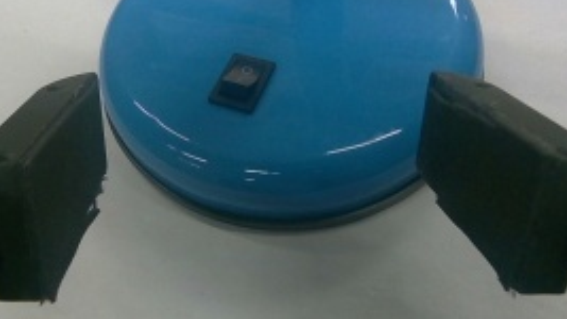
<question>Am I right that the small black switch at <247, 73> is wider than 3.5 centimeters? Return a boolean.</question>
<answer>false</answer>
